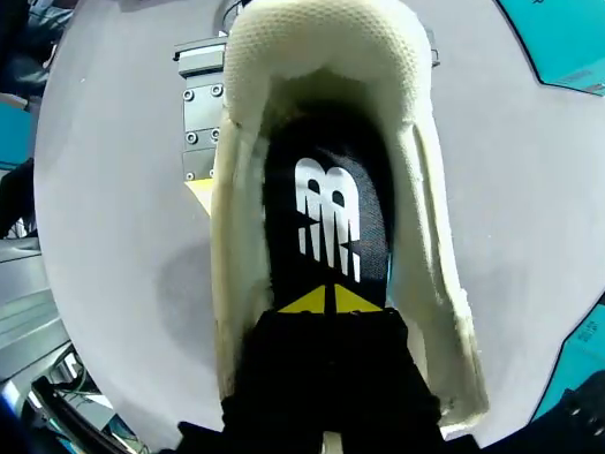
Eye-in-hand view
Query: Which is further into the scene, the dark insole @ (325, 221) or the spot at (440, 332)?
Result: The dark insole @ (325, 221) sits farther back.
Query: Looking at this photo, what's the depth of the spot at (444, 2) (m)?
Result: Close to 0.128 m.
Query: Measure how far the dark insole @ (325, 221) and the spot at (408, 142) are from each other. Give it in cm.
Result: Looks like 5.6 cm.
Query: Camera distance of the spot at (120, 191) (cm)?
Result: Somewhere near 15.4 cm.
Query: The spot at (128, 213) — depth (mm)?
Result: The depth is 156 mm.
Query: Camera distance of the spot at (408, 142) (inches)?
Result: That's 2.3 in.
